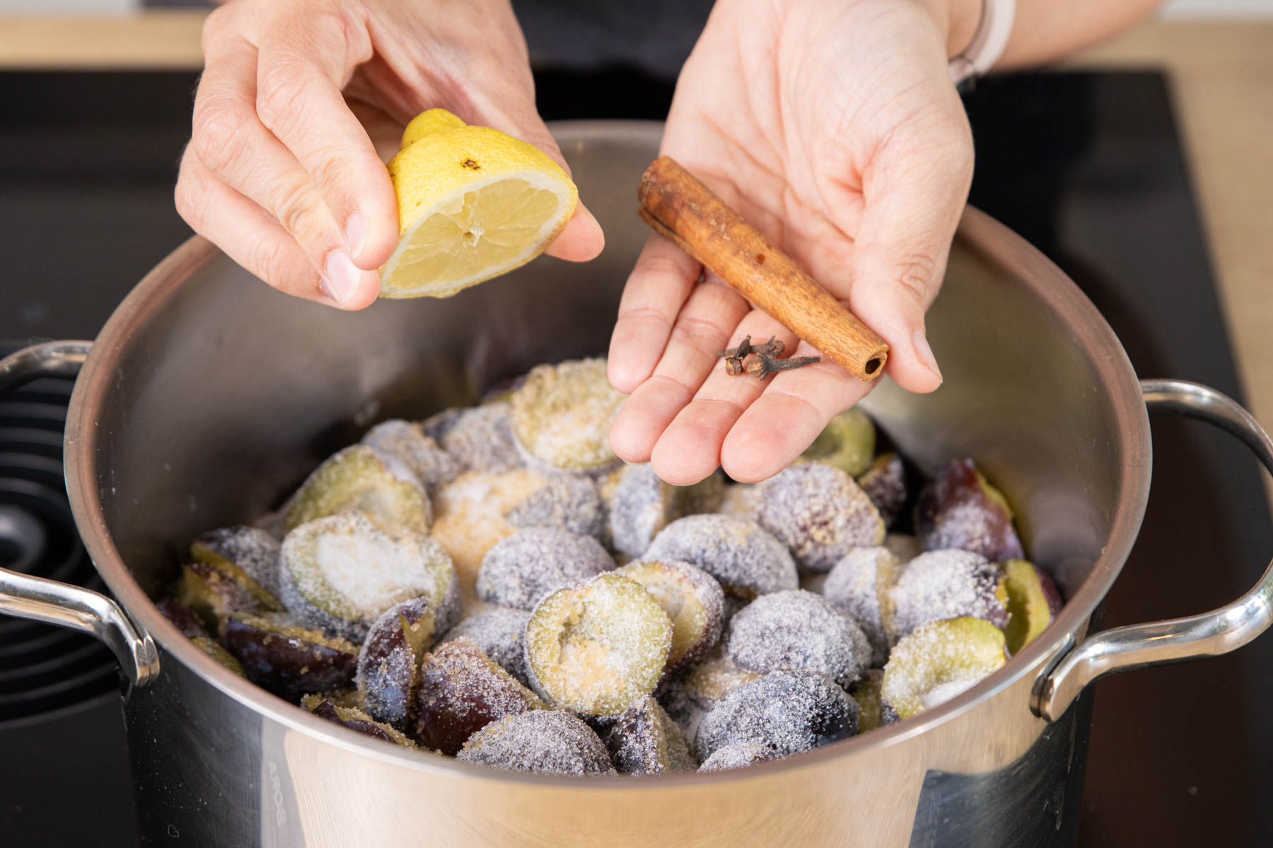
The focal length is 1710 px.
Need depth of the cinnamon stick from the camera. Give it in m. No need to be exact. 0.45 metres
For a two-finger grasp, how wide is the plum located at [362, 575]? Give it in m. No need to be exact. 0.03 metres
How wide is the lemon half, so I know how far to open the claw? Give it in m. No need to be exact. 0.05 metres
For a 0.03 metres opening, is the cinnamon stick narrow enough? Yes
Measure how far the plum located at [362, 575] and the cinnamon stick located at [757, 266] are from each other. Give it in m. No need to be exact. 0.13 metres
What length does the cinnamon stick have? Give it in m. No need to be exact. 0.08 metres
